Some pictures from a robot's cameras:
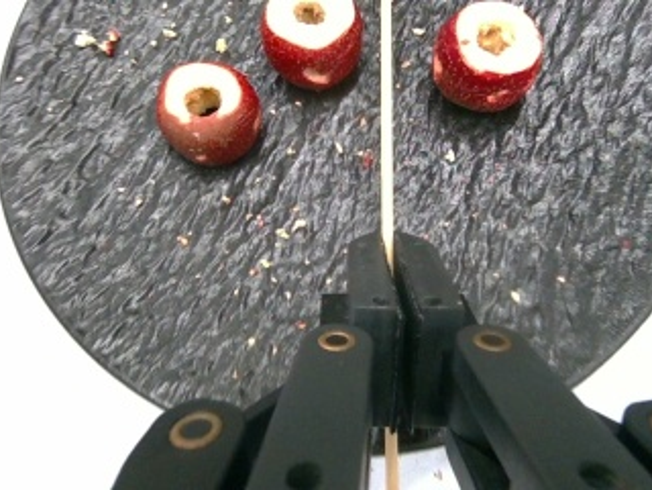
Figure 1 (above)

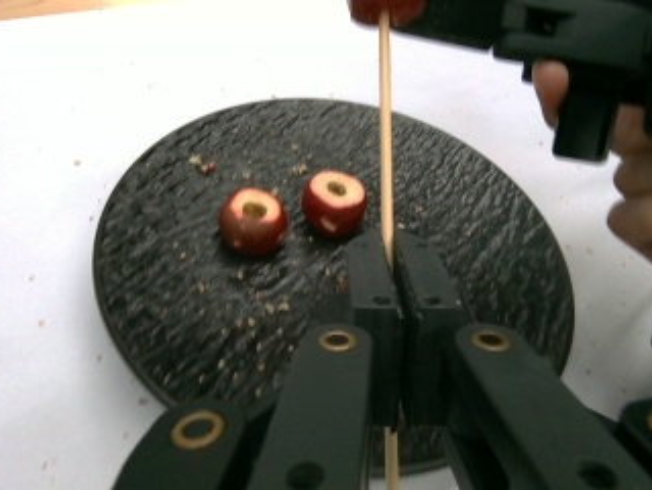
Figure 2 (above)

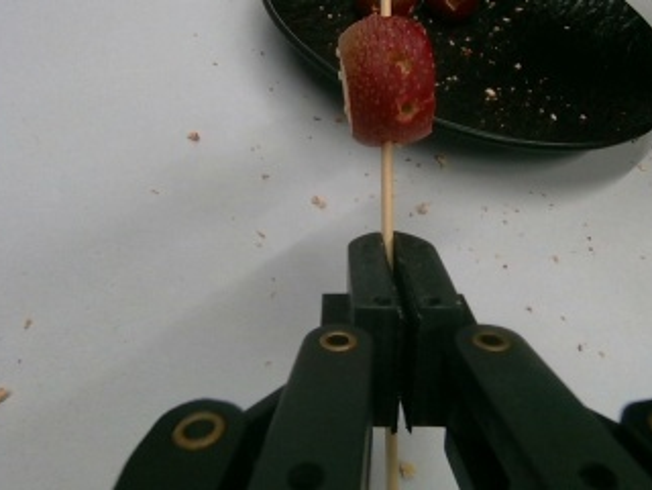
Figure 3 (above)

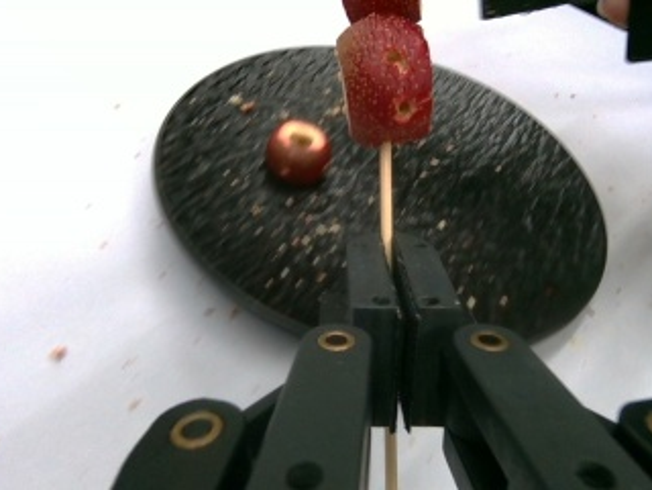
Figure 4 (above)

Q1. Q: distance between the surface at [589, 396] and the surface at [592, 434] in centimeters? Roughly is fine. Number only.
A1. 14

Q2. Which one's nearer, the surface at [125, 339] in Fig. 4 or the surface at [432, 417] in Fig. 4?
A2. surface at [432, 417] in Fig. 4

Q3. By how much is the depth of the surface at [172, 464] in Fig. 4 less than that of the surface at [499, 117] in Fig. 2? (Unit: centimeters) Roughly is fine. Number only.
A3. 28

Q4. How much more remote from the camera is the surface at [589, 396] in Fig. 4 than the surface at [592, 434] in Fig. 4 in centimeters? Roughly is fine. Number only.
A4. 12

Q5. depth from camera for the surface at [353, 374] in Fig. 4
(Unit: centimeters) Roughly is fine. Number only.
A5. 6

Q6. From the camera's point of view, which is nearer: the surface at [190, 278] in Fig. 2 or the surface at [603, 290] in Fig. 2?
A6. surface at [190, 278] in Fig. 2

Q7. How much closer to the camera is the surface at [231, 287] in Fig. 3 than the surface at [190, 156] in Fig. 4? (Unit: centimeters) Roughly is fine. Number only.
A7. 6

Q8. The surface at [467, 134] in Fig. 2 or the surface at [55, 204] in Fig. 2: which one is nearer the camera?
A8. surface at [55, 204] in Fig. 2

